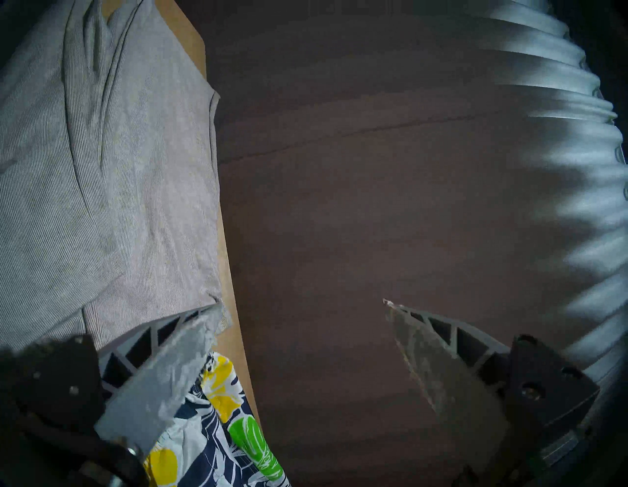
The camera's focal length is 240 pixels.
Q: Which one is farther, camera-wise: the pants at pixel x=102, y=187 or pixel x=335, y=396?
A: Pixel x=335, y=396 is more distant.
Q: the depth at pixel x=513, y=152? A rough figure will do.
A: Approximately 85 centimetres.
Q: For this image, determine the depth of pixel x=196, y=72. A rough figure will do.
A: Close to 38 centimetres.
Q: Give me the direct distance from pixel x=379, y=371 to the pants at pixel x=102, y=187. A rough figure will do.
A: Straight line: 98 centimetres.
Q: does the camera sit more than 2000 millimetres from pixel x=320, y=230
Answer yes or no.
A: no
